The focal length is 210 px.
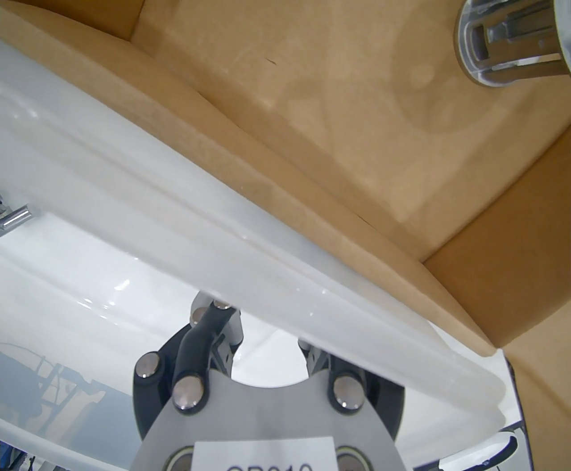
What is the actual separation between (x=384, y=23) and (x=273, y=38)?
5.0 cm

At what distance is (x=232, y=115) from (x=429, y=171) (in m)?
0.113

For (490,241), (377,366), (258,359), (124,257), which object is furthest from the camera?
(258,359)

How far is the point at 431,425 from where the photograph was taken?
0.263 meters

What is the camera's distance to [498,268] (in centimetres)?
10.6

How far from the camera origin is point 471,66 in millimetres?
88

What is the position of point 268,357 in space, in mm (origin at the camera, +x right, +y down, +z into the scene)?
(-10, 122, 214)

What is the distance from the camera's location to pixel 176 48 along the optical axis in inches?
3.66

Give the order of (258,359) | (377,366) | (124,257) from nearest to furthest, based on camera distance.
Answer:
(377,366) < (124,257) < (258,359)

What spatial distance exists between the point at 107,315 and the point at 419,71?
284mm

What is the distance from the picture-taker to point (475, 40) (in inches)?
3.27

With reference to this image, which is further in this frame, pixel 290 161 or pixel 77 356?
pixel 77 356

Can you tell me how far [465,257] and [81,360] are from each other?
1.210 ft

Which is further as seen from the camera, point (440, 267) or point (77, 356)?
point (77, 356)

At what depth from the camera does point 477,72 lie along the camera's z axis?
89 millimetres

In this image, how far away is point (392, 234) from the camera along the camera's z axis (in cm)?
13.6

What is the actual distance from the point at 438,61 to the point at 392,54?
23 mm

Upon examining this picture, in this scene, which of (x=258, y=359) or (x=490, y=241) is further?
(x=258, y=359)

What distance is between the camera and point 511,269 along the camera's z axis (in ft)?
0.329

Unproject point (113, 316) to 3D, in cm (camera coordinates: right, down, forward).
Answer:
(-14.9, 7.3, 18.9)

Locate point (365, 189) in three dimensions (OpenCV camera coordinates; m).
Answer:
(0.051, -0.026, 0.124)

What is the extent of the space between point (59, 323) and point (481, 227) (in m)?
0.356

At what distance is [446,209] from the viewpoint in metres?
0.127
